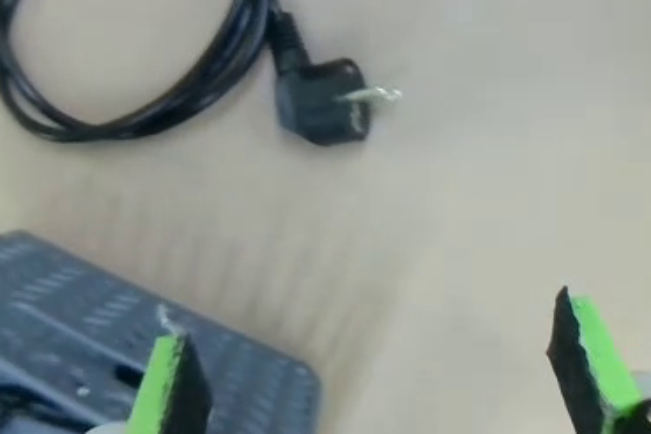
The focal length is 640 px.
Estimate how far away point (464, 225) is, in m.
0.309
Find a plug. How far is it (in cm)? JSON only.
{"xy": [326, 100], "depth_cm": 27.4}
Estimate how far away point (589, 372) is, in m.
0.115
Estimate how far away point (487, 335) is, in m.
0.316
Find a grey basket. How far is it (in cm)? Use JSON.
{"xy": [11, 309], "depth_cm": 23.1}
